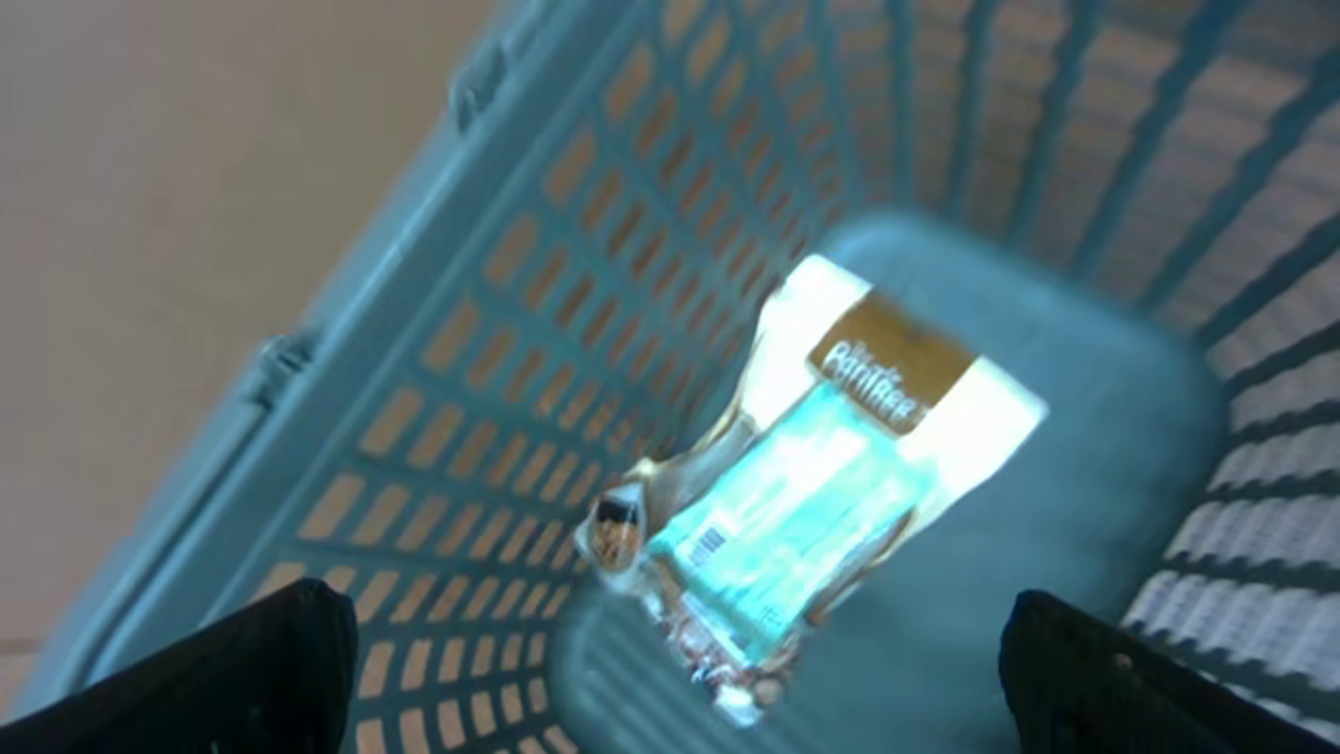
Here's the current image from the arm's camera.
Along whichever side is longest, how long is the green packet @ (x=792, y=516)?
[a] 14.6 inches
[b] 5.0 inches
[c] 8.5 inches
b
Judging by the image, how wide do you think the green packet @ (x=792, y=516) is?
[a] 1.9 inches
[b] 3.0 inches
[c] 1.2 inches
b
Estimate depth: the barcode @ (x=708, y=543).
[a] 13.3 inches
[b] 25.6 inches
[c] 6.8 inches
a
